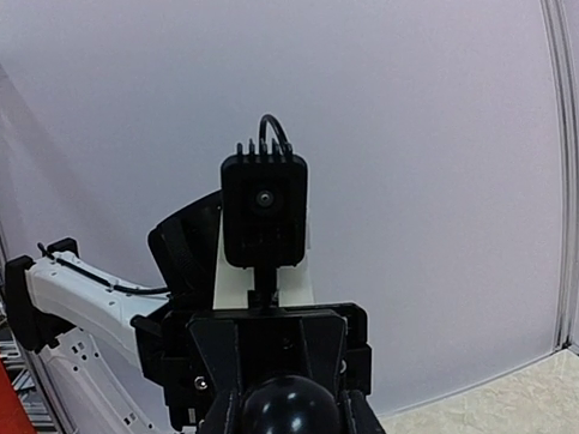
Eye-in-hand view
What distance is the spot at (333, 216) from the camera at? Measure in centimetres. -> About 61.6 cm
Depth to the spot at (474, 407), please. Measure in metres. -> About 0.614 m
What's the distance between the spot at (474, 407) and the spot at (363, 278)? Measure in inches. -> About 12.3 in
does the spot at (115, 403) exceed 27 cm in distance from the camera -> Yes
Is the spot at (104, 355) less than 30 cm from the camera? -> No
